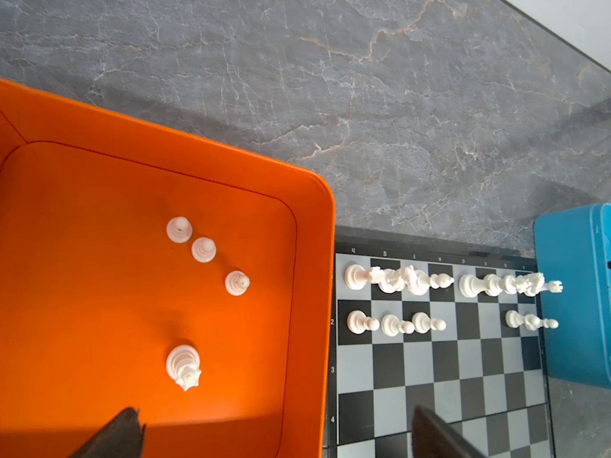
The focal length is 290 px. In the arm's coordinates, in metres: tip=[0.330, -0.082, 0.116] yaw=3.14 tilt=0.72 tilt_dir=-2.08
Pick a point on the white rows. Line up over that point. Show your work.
White rows: at (404, 279)
Going straight down, the gripper lands at: (211, 362)
Gap right in the image ≈ 0.132 m
Gap up in the image ≈ 0.051 m
Image right, in the arm's axes = (cos(yaw), sin(yaw)) = (cos(3.14), sin(3.14)) = (-1.000, 0.002)
Image up, in the arm's axes = (-sin(yaw), cos(yaw)) = (-0.002, -1.000)
Move = gap right × image right + gap up × image up = 0.132 × (-1.000, 0.002) + 0.051 × (-0.002, -1.000) = (-0.132, -0.051) m
Target = tip + move = (0.330, -0.082) + (-0.132, -0.051) = (0.198, -0.133) m
Distance to move = √((-0.132)² + (-0.051)²) = 0.142 m
Lined up before the move (within 0.02 m)? 0.142 ≥ 0.02, so no
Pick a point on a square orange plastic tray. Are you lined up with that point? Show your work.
Square orange plastic tray: at (142, 147)
Going straight down, the gripper lands at: (211, 362)
Gap right in the image ≈ -0.047 m
Gap up in the image ≈ 0.117 m
Image right, in the arm's axes = (cos(yaw), sin(yaw)) = (cos(3.14), sin(3.14)) = (-1.000, 0.002)
Image up, in the arm's axes = (-sin(yaw), cos(yaw)) = (-0.002, -1.000)
Move = gap right × image right + gap up × image up = -0.047 × (-1.000, 0.002) + 0.117 × (-0.002, -1.000) = (0.047, -0.117) m
Target = tip + move = (0.330, -0.082) + (0.047, -0.117) = (0.377, -0.199) m
Distance to move = √(0.047² + (-0.117)²) = 0.126 m
Lined up (within 0.02 m)? 0.126 ≥ 0.02, so no
